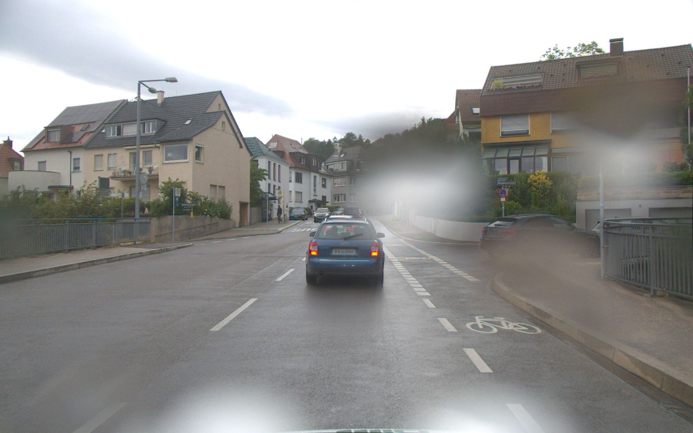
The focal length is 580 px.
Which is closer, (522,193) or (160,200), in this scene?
(522,193)

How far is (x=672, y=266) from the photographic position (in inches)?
380

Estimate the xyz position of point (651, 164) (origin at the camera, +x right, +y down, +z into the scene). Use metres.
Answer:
(17.05, -2.64, 33.22)

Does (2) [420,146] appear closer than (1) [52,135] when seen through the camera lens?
Yes

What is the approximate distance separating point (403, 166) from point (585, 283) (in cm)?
4413

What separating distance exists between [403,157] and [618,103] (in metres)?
22.3

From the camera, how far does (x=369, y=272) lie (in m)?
11.9

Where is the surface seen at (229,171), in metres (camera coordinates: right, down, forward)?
(-10.89, -3.52, 51.66)

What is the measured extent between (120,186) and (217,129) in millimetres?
10521

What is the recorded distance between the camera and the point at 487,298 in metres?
11.1

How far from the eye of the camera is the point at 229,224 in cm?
4933

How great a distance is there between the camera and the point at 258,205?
65.6m

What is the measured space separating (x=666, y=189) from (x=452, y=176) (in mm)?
11858

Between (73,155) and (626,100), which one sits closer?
(626,100)

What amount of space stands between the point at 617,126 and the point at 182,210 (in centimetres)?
3102

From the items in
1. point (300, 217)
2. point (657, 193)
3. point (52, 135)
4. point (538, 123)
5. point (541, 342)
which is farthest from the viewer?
point (300, 217)

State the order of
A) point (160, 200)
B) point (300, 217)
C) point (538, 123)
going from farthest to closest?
point (300, 217), point (160, 200), point (538, 123)

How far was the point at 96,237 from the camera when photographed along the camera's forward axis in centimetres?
2385

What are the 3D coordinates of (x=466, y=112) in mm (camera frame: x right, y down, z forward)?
(11479, -9593, 58289)

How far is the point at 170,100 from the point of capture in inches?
2229

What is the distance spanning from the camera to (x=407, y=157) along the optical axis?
2201 inches

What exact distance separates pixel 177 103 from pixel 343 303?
49.9 metres

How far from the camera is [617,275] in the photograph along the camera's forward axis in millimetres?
11855
